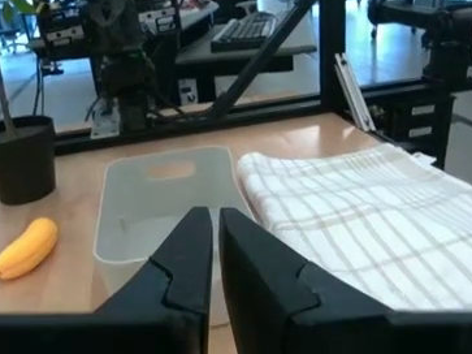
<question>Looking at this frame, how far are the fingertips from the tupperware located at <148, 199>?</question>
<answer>It measures 0.380 meters.</answer>
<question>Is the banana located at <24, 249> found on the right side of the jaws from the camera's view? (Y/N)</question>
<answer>N.</answer>
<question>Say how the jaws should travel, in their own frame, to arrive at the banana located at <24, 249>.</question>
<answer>Measured from the fingertips in gripper coordinates, the banana located at <24, 249> lies 0.171 meters left, 0.183 meters down and 0.278 meters forward.</answer>
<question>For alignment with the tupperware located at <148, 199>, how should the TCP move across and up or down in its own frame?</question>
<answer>The gripper should go 0.046 meters left and 0.157 meters down.</answer>
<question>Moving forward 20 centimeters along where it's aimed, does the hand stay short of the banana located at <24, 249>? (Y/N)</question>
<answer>Y.</answer>
